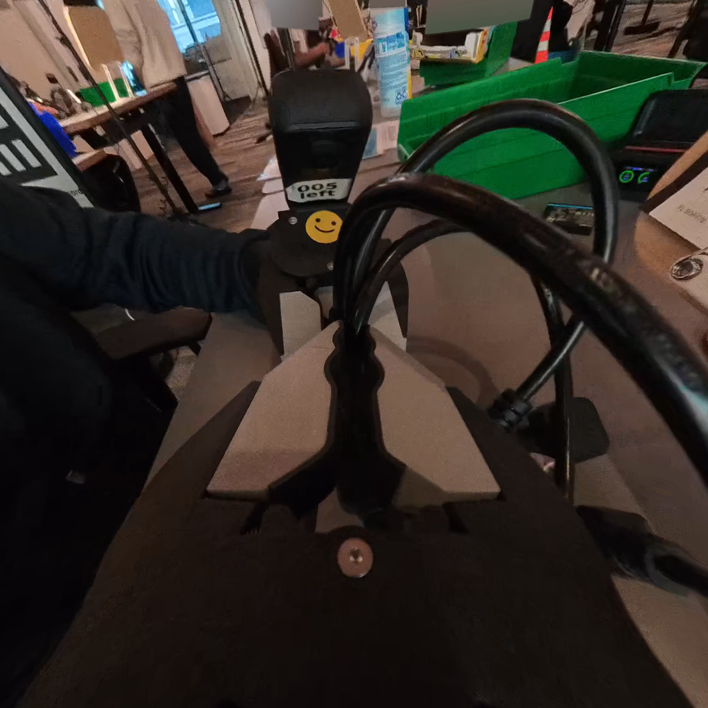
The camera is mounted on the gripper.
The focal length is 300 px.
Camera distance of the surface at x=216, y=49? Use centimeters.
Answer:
458.5 cm.
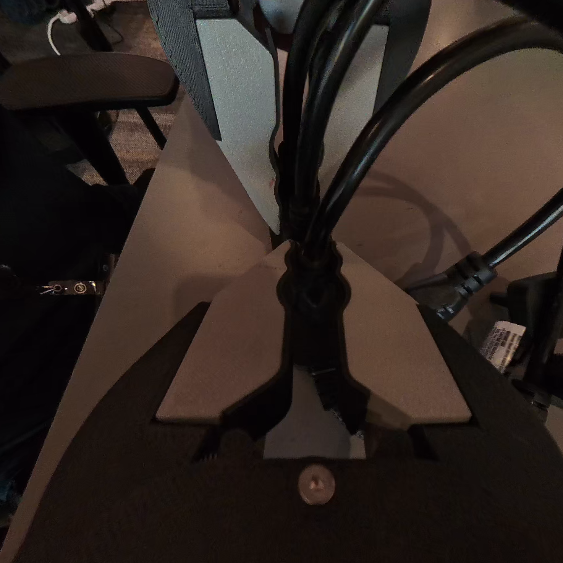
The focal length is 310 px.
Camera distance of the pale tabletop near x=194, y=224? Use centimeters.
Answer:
23.8 cm.
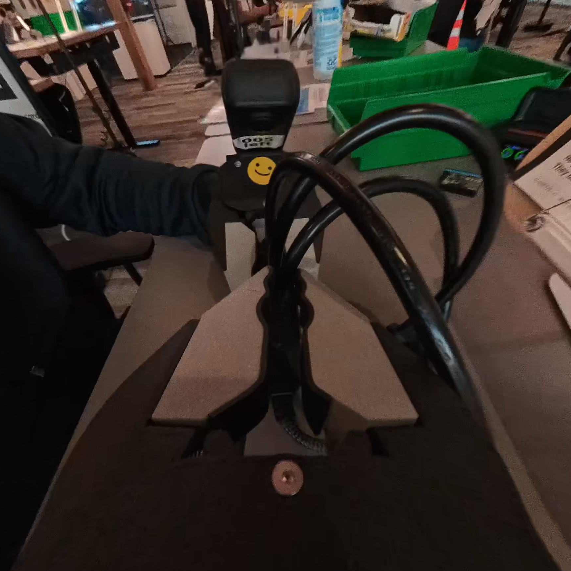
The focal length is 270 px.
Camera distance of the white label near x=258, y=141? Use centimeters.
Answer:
21.1 cm.
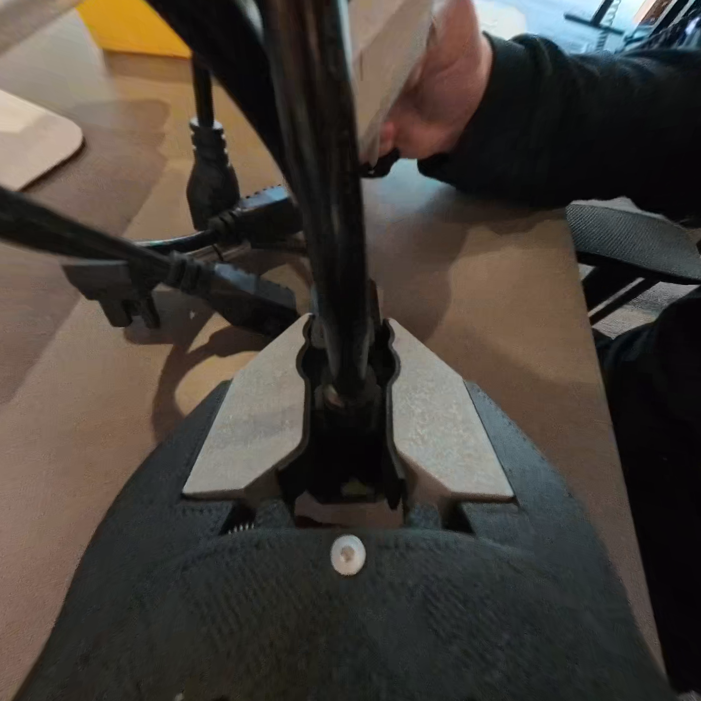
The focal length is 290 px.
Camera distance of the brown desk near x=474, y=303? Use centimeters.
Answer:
21.4 cm.
